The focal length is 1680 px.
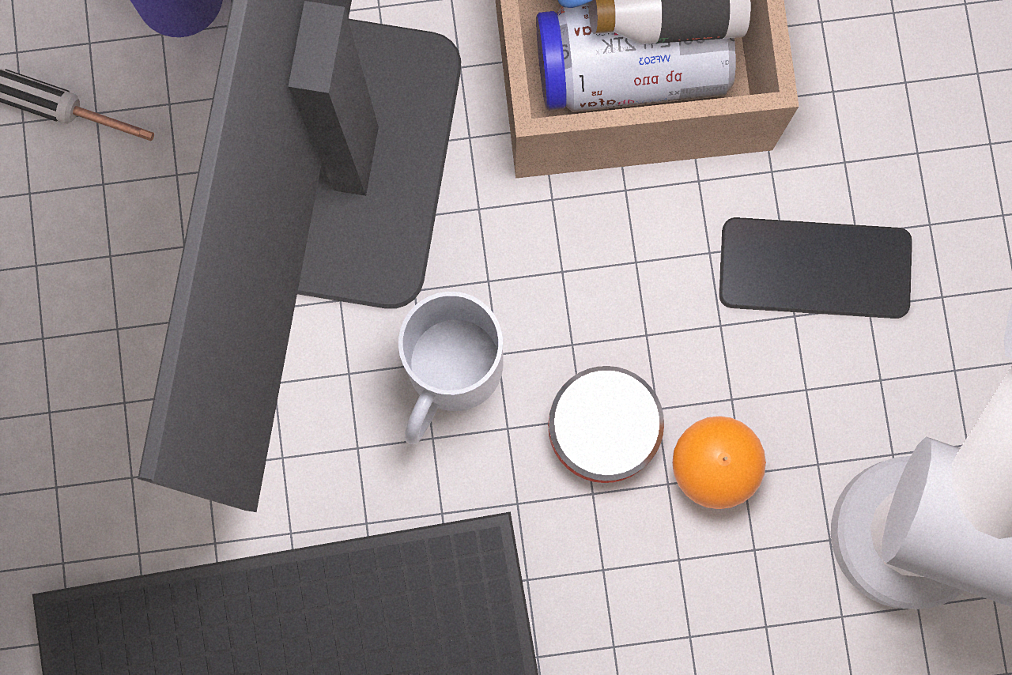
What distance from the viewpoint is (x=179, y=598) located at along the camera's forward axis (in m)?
1.233

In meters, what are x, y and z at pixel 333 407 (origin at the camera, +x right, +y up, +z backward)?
(-0.131, -0.053, -1.271)

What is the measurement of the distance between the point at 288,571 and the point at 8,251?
330 millimetres

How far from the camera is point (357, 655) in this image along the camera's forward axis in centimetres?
123.0

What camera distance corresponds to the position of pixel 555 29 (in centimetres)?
123.4

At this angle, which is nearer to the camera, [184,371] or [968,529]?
[184,371]

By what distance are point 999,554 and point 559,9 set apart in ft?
1.805

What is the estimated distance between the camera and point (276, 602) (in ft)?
4.043

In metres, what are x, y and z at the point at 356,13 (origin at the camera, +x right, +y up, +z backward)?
(-0.117, 0.254, -1.316)

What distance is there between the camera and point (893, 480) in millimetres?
1227

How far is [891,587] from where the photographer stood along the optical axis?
1.216 m

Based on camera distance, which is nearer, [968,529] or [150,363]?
[968,529]

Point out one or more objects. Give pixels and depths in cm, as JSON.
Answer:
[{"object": "jar", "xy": [624, 65], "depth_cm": 123.0}, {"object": "screwdriver", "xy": [54, 103], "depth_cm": 128.1}]

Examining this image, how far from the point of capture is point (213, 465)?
0.984 meters

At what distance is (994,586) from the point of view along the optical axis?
1.037m

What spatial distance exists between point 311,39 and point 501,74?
1.016 ft

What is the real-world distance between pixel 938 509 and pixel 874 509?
201mm

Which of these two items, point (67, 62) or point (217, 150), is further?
point (67, 62)
